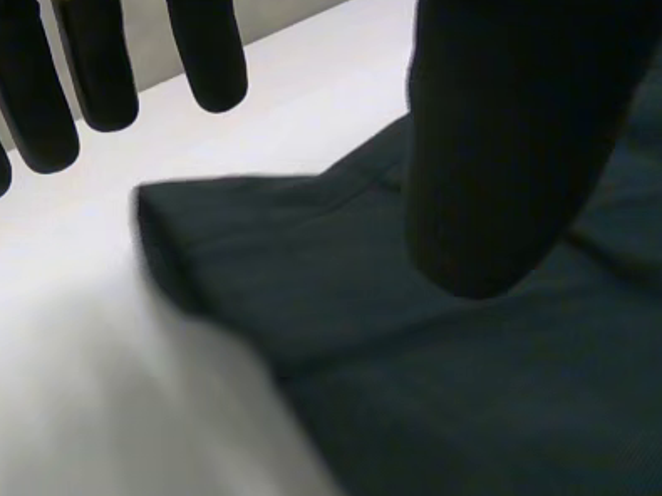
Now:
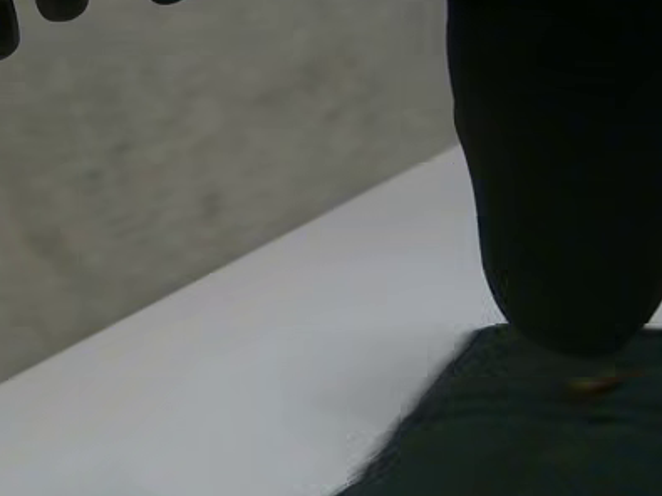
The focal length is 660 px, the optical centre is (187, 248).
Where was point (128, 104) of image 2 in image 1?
out of view
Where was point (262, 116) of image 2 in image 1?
out of view
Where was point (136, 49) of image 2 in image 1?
out of view
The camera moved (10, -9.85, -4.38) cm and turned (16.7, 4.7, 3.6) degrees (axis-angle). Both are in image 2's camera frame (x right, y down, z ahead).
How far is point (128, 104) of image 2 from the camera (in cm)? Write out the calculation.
Same point in image 1: out of view, so can't triangulate
Depth by eye ≈ 67.5 cm
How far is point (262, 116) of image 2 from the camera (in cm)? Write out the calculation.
Same point in image 1: out of view, so can't triangulate
Depth by eye ≈ 75.1 cm
